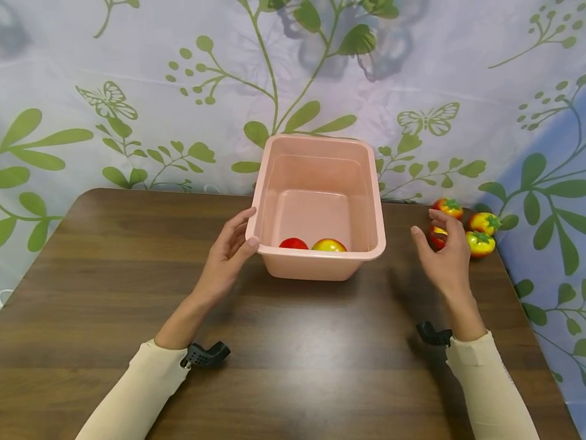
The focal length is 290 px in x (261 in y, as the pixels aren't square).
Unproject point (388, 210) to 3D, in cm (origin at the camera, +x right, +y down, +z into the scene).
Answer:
(25.9, -2.8, 75.5)

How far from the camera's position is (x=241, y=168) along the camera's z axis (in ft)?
2.255

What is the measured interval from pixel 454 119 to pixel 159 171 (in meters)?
0.672

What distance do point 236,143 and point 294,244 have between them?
26.1cm

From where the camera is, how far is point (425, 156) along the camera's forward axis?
62.1cm

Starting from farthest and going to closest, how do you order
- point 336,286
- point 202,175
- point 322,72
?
1. point 202,175
2. point 336,286
3. point 322,72

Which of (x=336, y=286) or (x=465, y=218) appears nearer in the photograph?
(x=336, y=286)

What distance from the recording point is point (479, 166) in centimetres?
59.8

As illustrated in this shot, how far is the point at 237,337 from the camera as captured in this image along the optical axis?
53.7 centimetres

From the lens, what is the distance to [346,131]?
610mm

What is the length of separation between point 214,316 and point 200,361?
0.139m

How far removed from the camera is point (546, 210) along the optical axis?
527 millimetres

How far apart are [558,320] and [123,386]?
2.337ft

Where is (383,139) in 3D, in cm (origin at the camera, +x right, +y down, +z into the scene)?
(19.6, -19.1, 60.1)

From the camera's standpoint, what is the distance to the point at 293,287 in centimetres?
59.7

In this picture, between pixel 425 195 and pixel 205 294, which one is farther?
pixel 425 195

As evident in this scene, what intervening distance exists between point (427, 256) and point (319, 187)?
35.7cm

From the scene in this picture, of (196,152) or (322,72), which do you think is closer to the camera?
(322,72)

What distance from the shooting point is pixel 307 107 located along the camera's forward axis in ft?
1.857

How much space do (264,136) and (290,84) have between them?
135 millimetres

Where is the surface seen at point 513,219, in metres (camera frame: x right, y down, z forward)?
(0.517, -0.002, 0.622)

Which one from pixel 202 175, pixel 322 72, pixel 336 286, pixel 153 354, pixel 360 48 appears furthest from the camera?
pixel 202 175

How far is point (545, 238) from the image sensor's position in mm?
526
